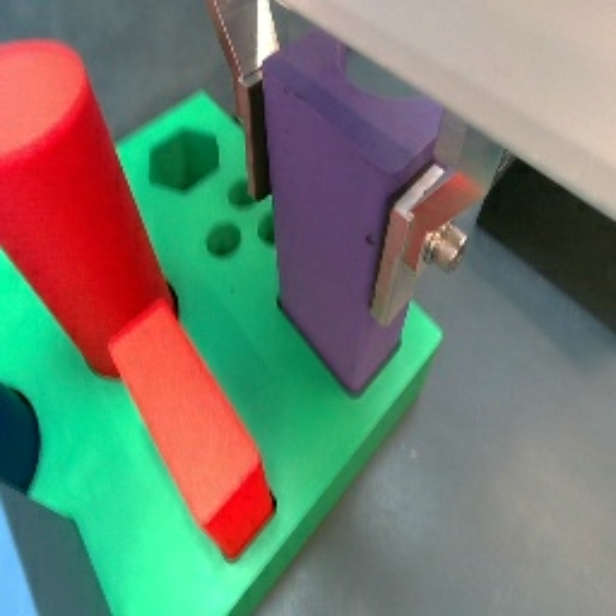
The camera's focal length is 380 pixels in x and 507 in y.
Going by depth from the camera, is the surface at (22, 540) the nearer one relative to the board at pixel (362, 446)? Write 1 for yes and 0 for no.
1
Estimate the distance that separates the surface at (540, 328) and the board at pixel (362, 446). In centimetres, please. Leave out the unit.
15.8
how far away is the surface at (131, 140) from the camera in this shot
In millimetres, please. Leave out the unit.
273
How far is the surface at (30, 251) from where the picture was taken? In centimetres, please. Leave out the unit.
13.1
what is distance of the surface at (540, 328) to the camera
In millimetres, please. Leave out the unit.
256
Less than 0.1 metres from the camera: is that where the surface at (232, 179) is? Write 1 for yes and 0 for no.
0
